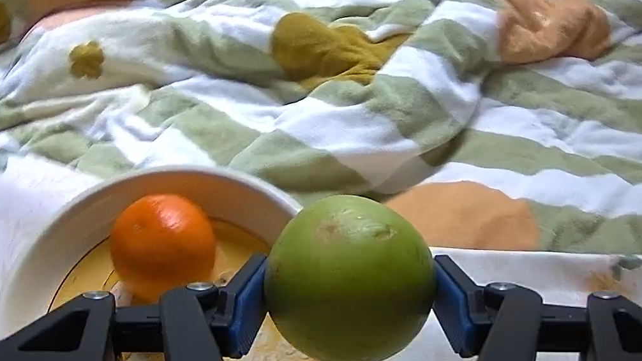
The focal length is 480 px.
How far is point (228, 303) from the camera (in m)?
0.099
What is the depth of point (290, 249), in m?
0.118
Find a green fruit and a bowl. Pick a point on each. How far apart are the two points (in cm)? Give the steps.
Green fruit: at (349, 270), depth ≈ 11.1 cm
Bowl: at (66, 261), depth ≈ 24.1 cm
Gap across the image ≈ 17.1 cm
Depth gap = 24.1 − 11.1 = 13.0 cm
Straight-line distance = √(gap across the image² + depth gap²) = √(17.1² + 13.0²) = 21.5 cm
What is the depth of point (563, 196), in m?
0.452
